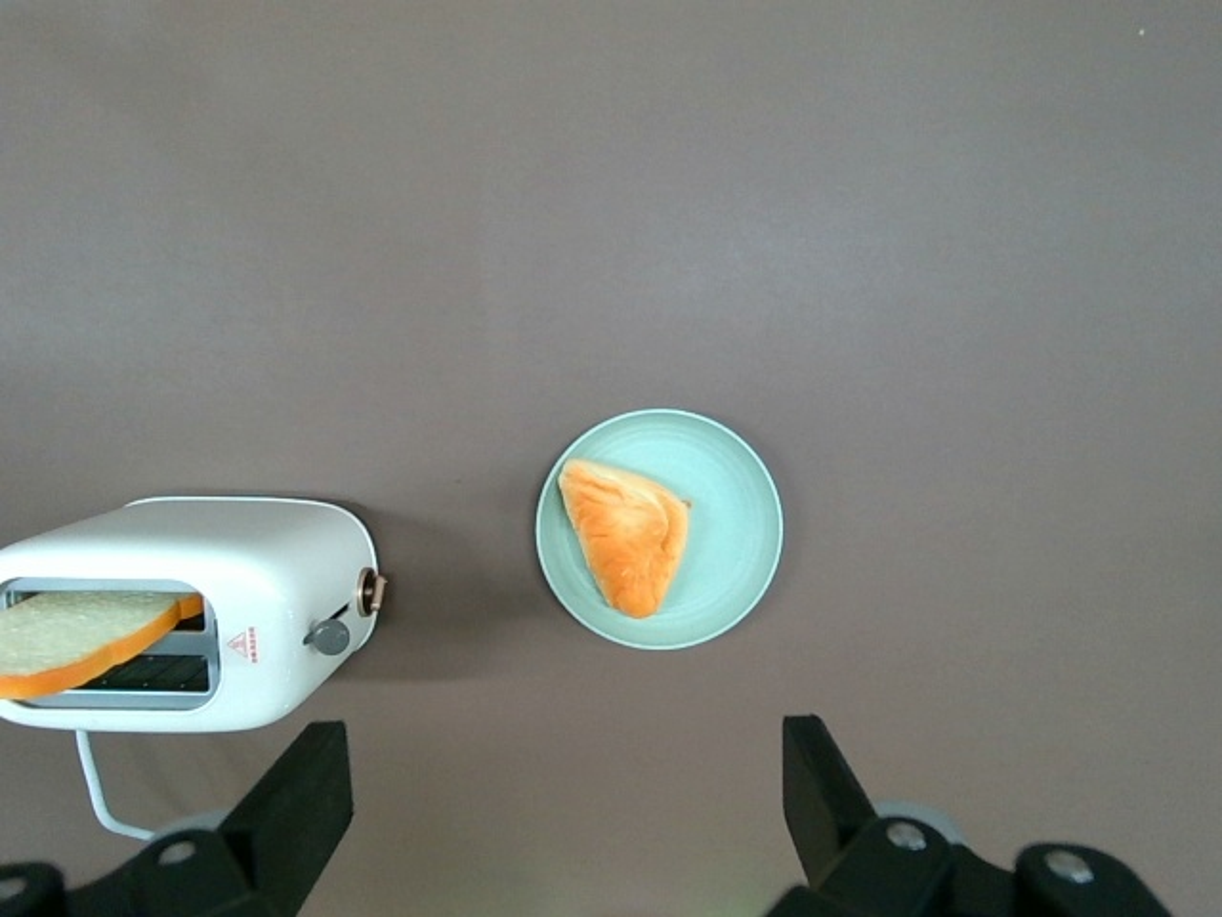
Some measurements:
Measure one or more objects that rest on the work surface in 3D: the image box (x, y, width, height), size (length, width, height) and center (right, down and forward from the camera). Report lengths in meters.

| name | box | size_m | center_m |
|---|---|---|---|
| light green plate | [537, 409, 246, 241] | [0.198, 0.198, 0.016] | [0.041, 0.060, 0.611] |

